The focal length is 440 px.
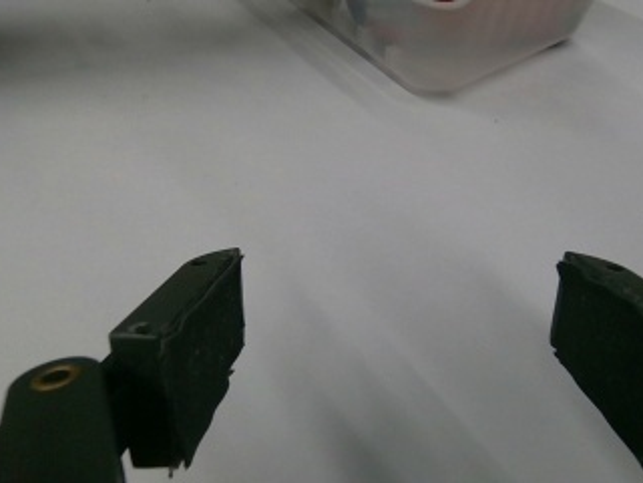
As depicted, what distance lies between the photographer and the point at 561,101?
22.3 cm

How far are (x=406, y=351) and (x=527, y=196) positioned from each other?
0.09 m

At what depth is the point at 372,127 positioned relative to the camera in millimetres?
214

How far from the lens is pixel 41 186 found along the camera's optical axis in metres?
0.20

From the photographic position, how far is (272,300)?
158 mm

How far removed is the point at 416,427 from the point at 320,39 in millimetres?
226

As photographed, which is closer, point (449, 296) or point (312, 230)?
point (449, 296)

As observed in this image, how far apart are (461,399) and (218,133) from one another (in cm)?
15.9

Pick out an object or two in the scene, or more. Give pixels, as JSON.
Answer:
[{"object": "clear container", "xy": [453, 39]}]

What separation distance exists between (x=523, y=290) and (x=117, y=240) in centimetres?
15.7

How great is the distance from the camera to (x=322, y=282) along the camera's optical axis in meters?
0.16

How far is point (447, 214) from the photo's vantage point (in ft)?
0.59

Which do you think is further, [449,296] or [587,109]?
[587,109]

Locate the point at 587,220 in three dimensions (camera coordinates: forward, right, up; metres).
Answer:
(0.173, 0.111, 0.009)

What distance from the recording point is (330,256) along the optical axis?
0.552 ft

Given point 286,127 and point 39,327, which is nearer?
point 39,327

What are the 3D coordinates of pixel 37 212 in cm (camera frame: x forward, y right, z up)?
(18.9, -11.7, 1.2)

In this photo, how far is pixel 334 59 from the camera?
251 mm
